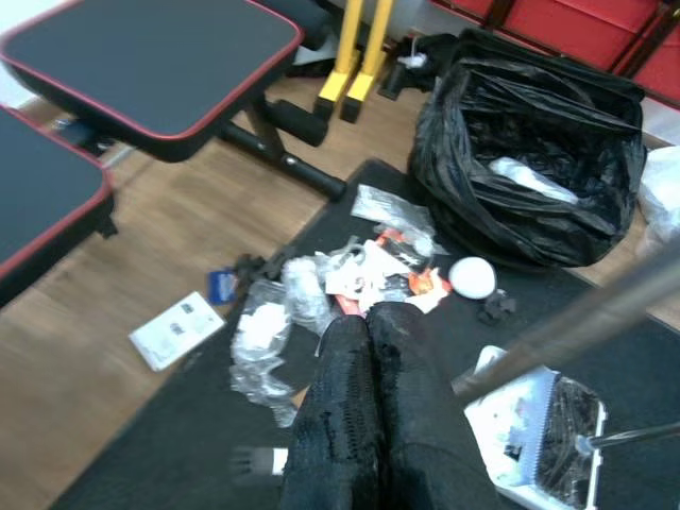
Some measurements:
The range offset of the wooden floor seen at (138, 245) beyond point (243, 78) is 0.354 meters.
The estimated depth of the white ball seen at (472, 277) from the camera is 0.938 meters.
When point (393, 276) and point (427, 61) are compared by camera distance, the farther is point (427, 61).
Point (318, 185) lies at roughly 1.003 meters from the camera.
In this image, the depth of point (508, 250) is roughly 0.940 meters.
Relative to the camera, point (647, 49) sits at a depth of 1.088 meters.
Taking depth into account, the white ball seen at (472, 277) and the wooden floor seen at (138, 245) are 0.717 meters apart.
